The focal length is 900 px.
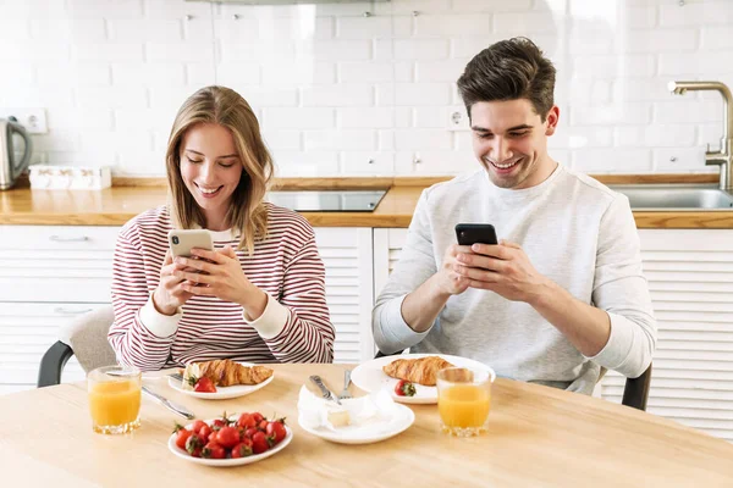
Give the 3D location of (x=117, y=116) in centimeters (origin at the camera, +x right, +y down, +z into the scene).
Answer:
(-101, -52, 366)

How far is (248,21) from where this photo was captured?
353cm

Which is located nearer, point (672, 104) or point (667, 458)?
point (667, 458)

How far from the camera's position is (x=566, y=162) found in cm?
344

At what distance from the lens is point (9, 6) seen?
3627mm

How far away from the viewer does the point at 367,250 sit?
302cm

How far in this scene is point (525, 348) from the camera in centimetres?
204

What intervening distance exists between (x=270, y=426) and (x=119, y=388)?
279 mm

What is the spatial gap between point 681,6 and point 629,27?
19 centimetres

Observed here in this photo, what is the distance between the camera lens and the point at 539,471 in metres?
1.34

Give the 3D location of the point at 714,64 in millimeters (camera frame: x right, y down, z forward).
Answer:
(1266, -656, 3287)

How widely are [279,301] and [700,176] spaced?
1937 millimetres

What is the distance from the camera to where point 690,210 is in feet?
9.49

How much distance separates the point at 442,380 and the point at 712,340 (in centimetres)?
178

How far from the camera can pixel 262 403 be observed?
5.41 feet

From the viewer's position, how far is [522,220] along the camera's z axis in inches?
81.4

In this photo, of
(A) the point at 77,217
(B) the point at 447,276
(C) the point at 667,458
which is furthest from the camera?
(A) the point at 77,217

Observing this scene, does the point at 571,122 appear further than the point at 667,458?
Yes

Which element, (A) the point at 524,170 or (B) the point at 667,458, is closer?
(B) the point at 667,458

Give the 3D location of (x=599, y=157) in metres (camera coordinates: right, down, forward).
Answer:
(0.88, -0.33, 3.42)

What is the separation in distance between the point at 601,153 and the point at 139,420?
7.67 feet

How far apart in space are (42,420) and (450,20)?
2321mm

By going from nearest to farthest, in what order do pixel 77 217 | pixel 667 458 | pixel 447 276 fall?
pixel 667 458, pixel 447 276, pixel 77 217
